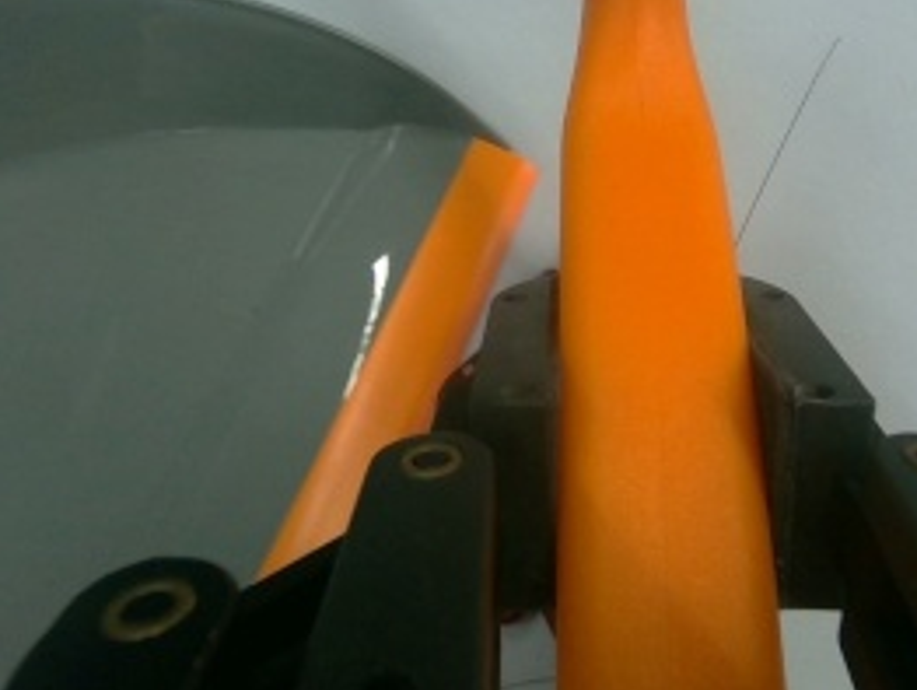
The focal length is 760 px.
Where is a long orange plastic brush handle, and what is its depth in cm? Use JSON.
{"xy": [666, 593], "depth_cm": 7.4}
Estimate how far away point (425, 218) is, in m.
0.18
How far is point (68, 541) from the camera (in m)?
0.14
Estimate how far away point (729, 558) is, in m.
0.08
